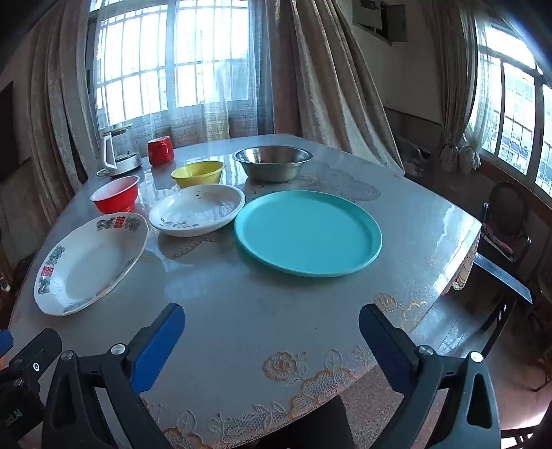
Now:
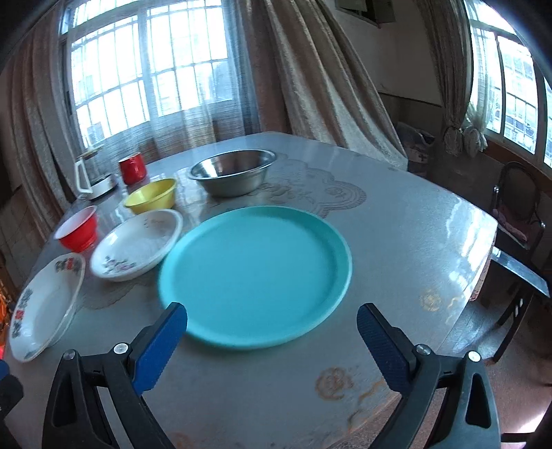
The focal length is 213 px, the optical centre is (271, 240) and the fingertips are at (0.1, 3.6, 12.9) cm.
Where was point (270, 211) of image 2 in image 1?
[313, 195]
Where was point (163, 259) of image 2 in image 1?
[232, 221]
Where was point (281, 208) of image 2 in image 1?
[322, 194]
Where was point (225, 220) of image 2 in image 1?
[280, 198]
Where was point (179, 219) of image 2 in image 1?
[240, 191]
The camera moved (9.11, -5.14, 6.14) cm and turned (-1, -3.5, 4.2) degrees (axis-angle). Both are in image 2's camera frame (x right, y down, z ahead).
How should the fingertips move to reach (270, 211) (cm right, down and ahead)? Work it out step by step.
In image 1: (313, 195)
Lens distortion: small
Corrected for the turn = (313, 195) rotated by (1, 3.5, -4.2) degrees = (323, 187)
Shift in x = 323 - 270 = 53 px
Pixels from centre = 323 - 271 = 52 px
Depth = (focal length * move right - pixels from centre * move ahead) / shift = (213 * 9.11 - 52 * 6.14) / 53 = (1940.43 - 319.28) / 53 = 1621.15 / 53 = 30.6 cm
Right of the camera = (x - centre x) * depth / focal length = (270 - 271) * 30.6 / 213 = -0.1 cm
Down from the camera = (y - centre y) * depth / focal length = (211 - 240) * 30.6 / 213 = -4.2 cm
From the fingertips = (right, down, depth) - fingertips = (-0.1, -4.2, 30.6) - (0.1, 3.6, 12.9) = (-0.2, -7.8, 17.7) cm
If I closed now, would that point be between the fingertips? no
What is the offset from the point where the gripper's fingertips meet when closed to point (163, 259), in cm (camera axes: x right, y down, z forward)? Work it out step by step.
In image 1: (232, 221)
Lens distortion: too large to triangulate
Depth ≈ 23.7 cm
Right of the camera ≈ -13.3 cm
Down from the camera ≈ 2.3 cm
From the fingertips = (right, down, depth) - fingertips = (-13.3, 2.3, 23.7) - (0.1, 3.6, 12.9) = (-13.4, -1.3, 10.8) cm
If I closed now, would that point be between the fingertips? no
